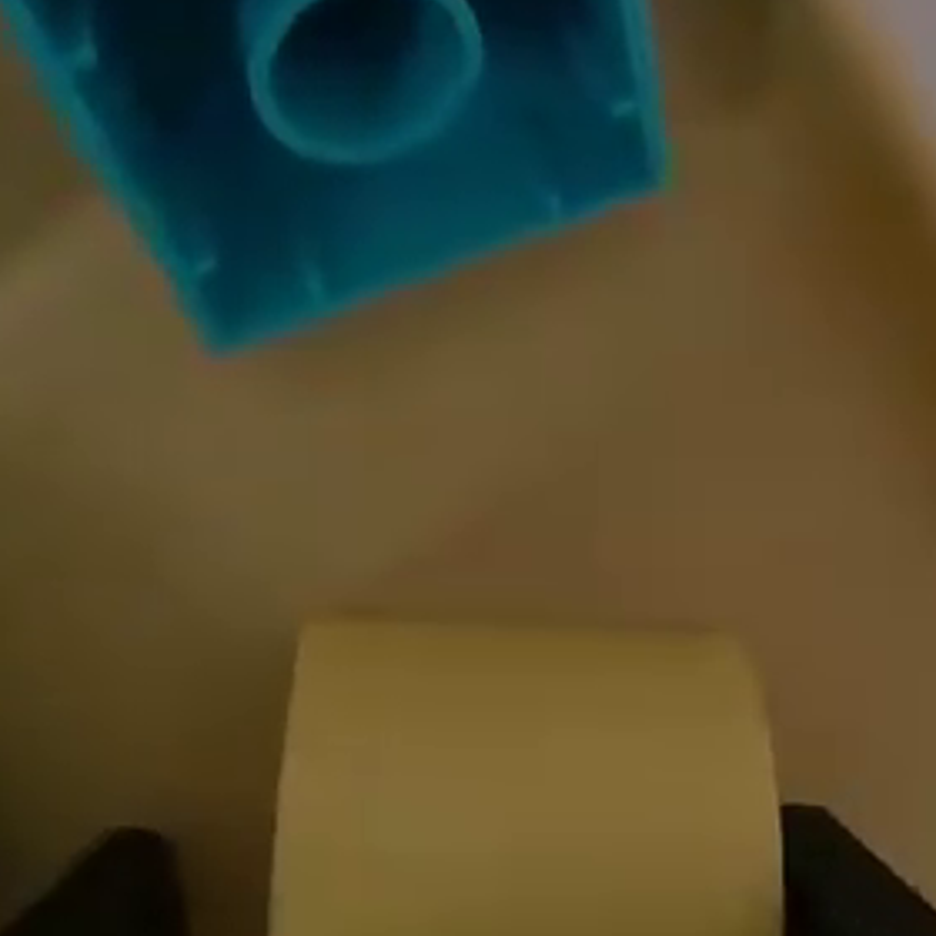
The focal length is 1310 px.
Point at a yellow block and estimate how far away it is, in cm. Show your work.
Location: (526, 887)
Edge pixels: (268, 912), (779, 929)
Span in pixels = √((779 - 268)² + (929 - 912)²) = 511 px
True span ≈ 3.2 cm
Depth = focal length · true span / span in pixels = 1310 · 3.2 / 511 = 8.2 cm
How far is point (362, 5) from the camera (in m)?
0.08
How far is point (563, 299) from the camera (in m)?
0.10
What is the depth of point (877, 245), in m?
0.10
